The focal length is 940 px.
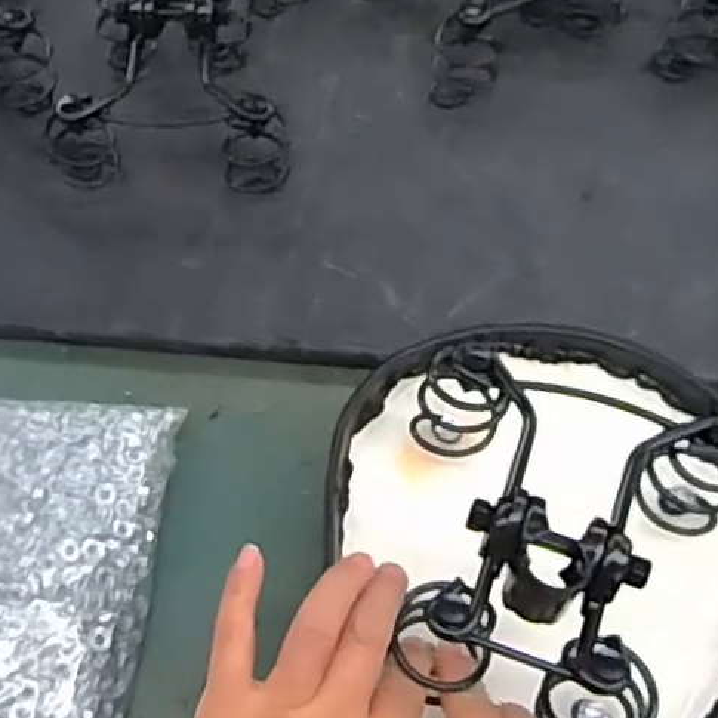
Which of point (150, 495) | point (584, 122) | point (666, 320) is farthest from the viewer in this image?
point (584, 122)

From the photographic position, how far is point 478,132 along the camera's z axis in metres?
0.664

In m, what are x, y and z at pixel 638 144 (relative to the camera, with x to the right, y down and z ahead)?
(0.181, -0.139, 0.668)

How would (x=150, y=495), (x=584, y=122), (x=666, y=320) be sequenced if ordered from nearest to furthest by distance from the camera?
(x=150, y=495), (x=666, y=320), (x=584, y=122)

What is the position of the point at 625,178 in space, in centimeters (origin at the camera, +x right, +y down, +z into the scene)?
(16.8, -11.4, 65.0)

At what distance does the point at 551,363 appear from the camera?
53.6 cm

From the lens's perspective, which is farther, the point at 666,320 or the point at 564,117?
the point at 564,117

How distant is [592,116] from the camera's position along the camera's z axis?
679mm

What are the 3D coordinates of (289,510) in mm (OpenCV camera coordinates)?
(-40, 86, 525)

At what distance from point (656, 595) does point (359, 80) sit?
0.407m

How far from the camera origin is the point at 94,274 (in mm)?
580

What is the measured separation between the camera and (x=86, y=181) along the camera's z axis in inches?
24.18

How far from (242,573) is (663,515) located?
22.4 centimetres

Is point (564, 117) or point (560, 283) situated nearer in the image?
point (560, 283)

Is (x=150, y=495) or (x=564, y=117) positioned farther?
(x=564, y=117)

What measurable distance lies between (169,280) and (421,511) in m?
0.220

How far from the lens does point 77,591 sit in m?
0.454

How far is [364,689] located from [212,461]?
0.693 ft

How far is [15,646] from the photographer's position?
1.419 feet

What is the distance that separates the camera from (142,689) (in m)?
0.461

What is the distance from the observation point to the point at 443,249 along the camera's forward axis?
2.002 ft

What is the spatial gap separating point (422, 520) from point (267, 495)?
0.099m

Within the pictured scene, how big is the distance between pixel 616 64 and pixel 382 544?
424 mm
